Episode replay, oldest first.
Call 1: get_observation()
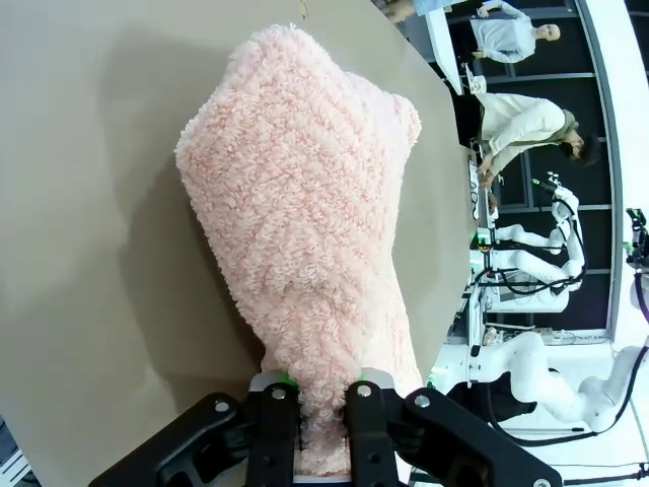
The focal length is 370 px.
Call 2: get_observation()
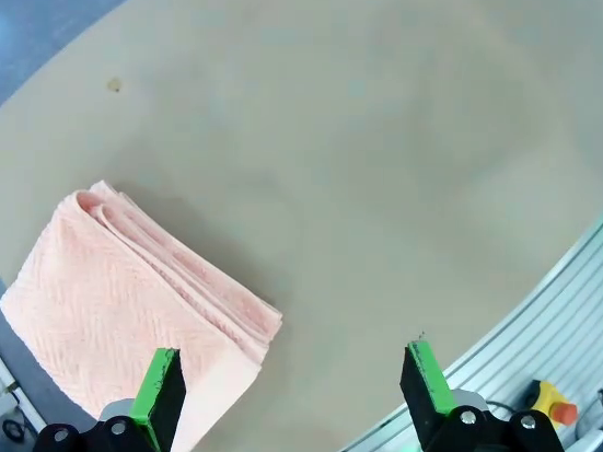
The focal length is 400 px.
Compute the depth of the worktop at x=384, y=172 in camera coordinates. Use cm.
42.5 cm.

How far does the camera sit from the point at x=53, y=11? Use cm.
125.1 cm.

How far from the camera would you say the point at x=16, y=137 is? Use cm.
39.1 cm.

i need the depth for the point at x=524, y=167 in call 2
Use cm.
44.1 cm.

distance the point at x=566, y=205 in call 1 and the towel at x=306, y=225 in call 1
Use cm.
235.8 cm.

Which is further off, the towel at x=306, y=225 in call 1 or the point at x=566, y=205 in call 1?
The point at x=566, y=205 in call 1.

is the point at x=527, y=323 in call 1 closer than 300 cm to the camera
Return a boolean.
False

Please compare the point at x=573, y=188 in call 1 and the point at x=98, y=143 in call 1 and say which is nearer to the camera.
The point at x=98, y=143 in call 1.

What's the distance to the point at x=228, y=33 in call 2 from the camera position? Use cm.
41.7 cm.

